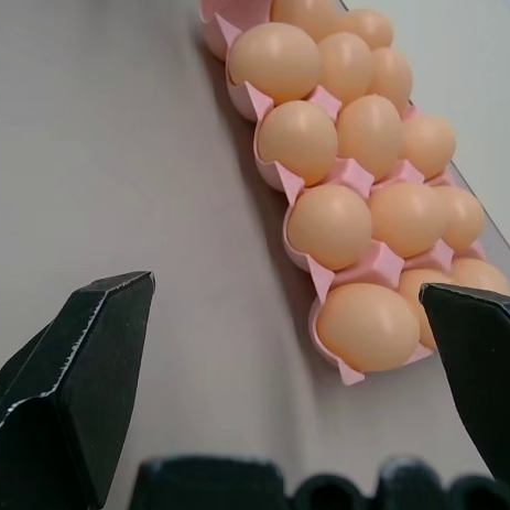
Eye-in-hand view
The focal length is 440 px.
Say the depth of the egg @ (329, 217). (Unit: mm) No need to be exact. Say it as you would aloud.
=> One hundred ninety-three millimetres
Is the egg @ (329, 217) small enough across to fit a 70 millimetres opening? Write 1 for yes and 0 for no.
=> 1
